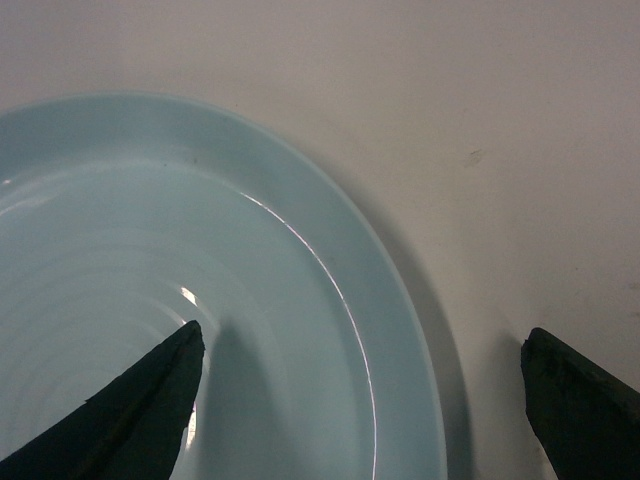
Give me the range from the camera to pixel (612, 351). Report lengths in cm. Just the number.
10.1
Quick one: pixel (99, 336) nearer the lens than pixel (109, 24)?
yes
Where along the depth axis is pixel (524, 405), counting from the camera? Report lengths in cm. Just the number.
9.7
